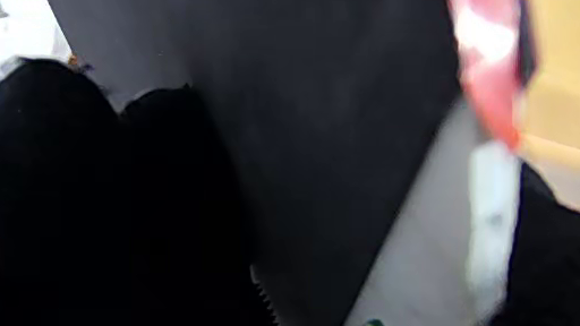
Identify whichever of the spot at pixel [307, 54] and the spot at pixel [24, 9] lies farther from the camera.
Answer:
The spot at pixel [24, 9]
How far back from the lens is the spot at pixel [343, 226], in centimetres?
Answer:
8.3 cm
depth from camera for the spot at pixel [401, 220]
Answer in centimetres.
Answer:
7.3 cm
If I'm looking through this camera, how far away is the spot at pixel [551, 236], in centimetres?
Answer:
7.2 cm
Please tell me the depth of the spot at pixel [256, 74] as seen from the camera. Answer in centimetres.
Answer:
8.8 cm
